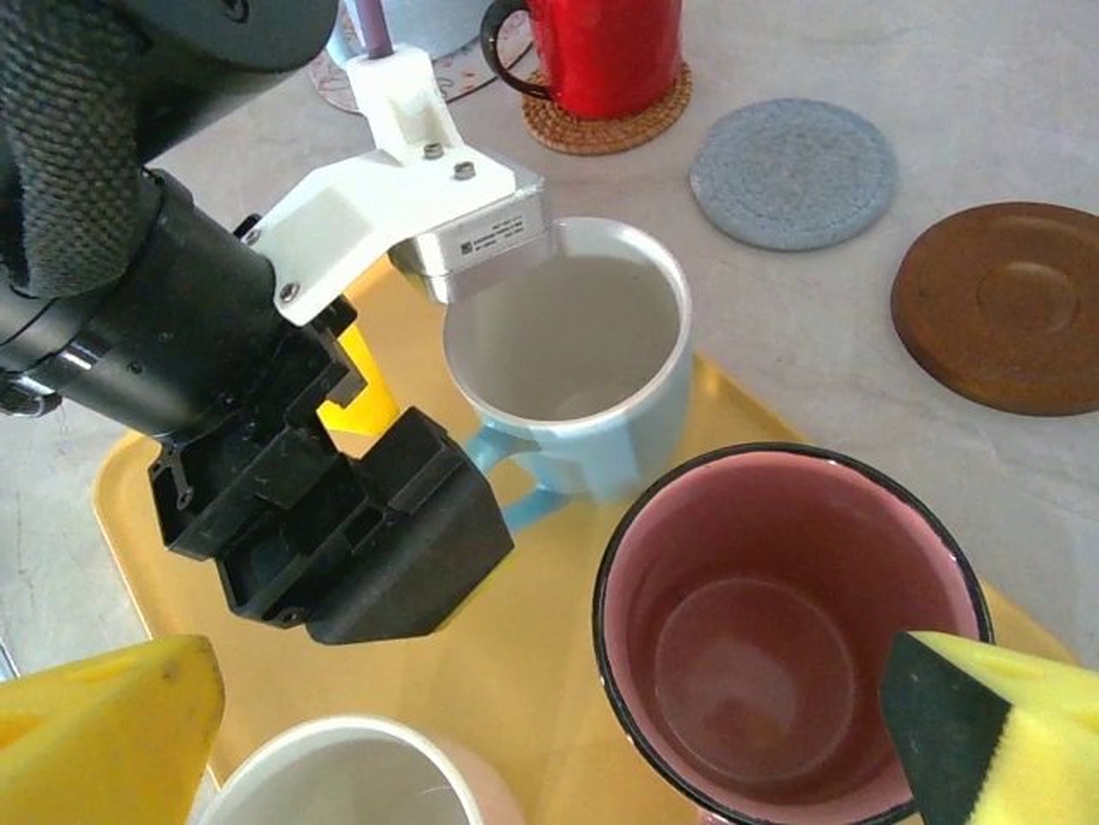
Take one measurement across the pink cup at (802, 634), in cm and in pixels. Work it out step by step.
True span ≈ 8.5 cm
Endpoints: (595, 634), (991, 634)
Span in pixels = 991 − 595 = 396 px
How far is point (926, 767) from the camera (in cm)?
8.4
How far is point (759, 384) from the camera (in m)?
0.31
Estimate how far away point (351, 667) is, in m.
0.28
